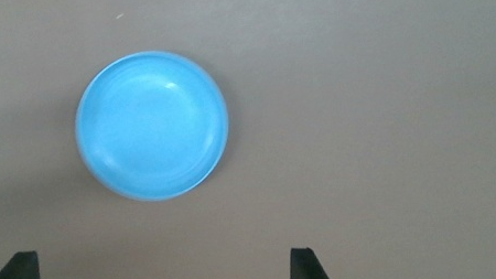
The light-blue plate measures 197 mm across.
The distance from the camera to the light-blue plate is 574 mm.
